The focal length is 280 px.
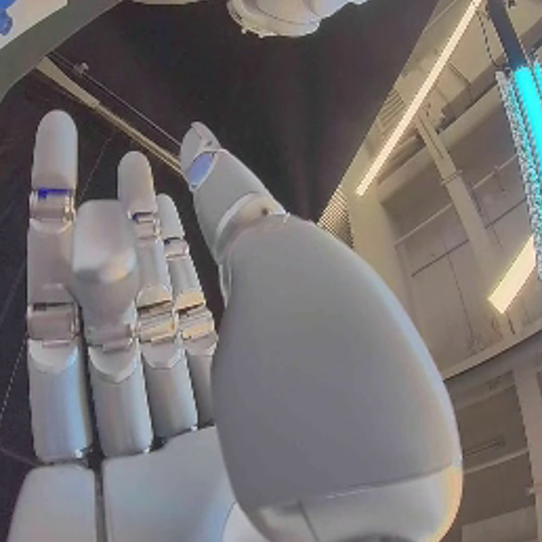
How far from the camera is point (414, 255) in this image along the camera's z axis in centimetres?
266.7

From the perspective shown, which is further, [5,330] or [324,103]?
[324,103]

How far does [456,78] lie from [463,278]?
7.102 feet

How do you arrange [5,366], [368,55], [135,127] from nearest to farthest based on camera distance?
[5,366], [135,127], [368,55]

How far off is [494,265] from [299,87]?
1855 millimetres

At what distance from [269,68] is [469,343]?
245.1cm

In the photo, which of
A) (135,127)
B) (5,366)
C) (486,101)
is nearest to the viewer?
(5,366)

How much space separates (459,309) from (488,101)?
72.02 inches

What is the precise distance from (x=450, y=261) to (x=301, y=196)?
6.228 ft

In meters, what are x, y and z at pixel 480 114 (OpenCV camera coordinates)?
(2.266, -1.302, 2.404)

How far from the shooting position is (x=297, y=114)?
4.004 ft

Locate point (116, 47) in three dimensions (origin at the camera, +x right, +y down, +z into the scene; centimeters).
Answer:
(-55.8, -65.8, 81.3)

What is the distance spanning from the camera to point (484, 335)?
7.023 feet

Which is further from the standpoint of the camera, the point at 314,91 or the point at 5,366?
the point at 314,91

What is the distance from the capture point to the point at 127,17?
0.770 metres

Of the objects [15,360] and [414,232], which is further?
[414,232]

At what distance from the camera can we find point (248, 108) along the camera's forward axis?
1.137 meters

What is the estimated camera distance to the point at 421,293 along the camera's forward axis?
8.436ft

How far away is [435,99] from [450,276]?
6.421 ft

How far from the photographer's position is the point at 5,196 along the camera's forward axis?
54.7 centimetres

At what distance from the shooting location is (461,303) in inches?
91.95

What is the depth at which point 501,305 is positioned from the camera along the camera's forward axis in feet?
3.885

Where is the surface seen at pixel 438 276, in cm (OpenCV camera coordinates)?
(162.5, 5.3, 250.7)
